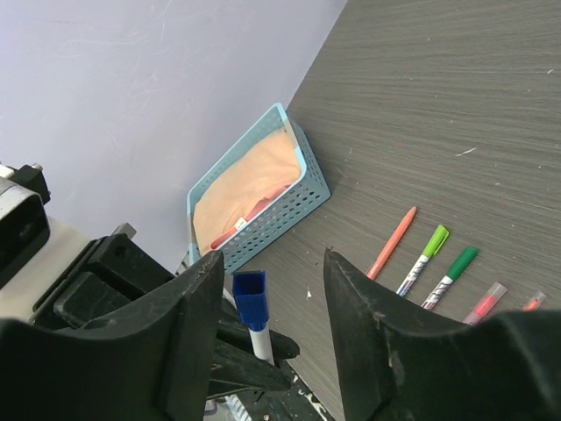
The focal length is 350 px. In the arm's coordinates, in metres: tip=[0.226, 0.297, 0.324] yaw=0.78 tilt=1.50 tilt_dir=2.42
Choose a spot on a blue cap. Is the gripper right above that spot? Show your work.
Blue cap: at (250, 285)
Spot straight below the gripper: (485, 361)
Offset right in the picture ≈ -0.006 m
Offset up in the picture ≈ -0.013 m, after correcting for the viewing angle (in raw pixels, the point is above the landing spot)
Picture right, in the arm's axes = (cos(yaw), sin(yaw)) = (cos(0.78), sin(0.78)) = (0.711, 0.703)
Picture up, in the arm's axes = (-sin(yaw), cos(yaw)) = (-0.703, 0.711)
Move = offset right × picture right + offset up × picture up = -0.006 × (0.711, 0.703) + (-0.013) × (-0.703, 0.711) = (0.005, -0.013) m
Goal = tip + move = (0.226, 0.297) + (0.005, -0.013) = (0.231, 0.284) m
Distance to move = √(0.005² + (-0.013)²) = 0.014 m
Lined up (within 0.02 m)? 0.014 < 0.02, so yes
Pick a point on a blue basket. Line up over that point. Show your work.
Blue basket: at (308, 192)
Spot straight below the gripper: (485, 361)
Offset right in the picture ≈ -0.161 m
Offset up in the picture ≈ 0.264 m
Picture right, in the arm's axes = (cos(yaw), sin(yaw)) = (cos(0.78), sin(0.78)) = (0.711, 0.703)
Picture up, in the arm's axes = (-sin(yaw), cos(yaw)) = (-0.703, 0.711)
Move = offset right × picture right + offset up × picture up = -0.161 × (0.711, 0.703) + 0.264 × (-0.703, 0.711) = (-0.300, 0.075) m
Goal = tip + move = (0.226, 0.297) + (-0.300, 0.075) = (-0.074, 0.372) m
Distance to move = √((-0.300)² + 0.075²) = 0.309 m
Lined up before the move (within 0.02 m)? 0.309 ≥ 0.02, so no
